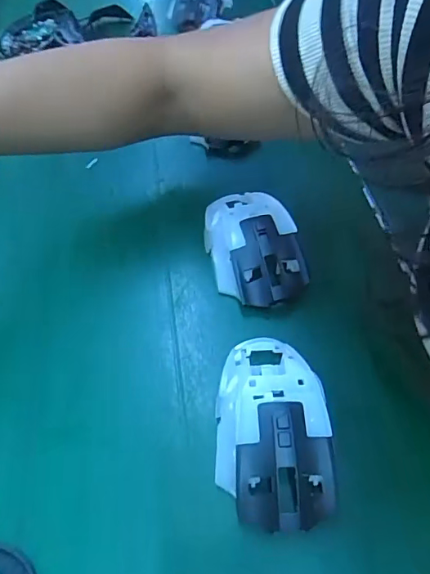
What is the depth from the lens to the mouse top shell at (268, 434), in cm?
27.5
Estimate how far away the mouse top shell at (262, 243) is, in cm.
35.8
